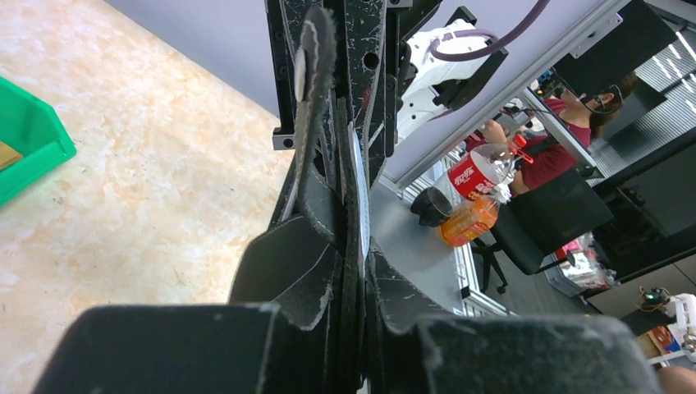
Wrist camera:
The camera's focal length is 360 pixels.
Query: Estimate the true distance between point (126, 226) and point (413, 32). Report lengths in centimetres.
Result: The distance is about 44.1 cm.
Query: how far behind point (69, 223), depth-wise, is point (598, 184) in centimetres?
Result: 399.7 cm farther.
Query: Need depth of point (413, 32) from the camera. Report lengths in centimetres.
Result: Point (413, 32) sits about 28.0 cm away.
